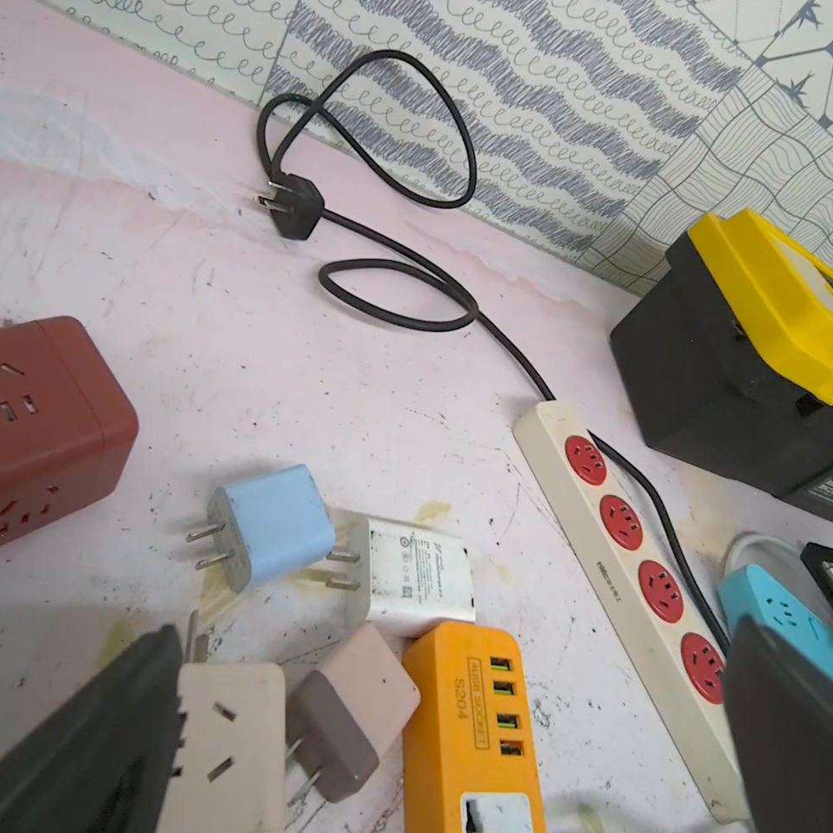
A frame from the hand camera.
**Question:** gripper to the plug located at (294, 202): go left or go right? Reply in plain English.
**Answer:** Going by the photo, left.

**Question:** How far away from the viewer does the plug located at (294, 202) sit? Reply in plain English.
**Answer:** Roughly 40.0 cm from the viewpoint.

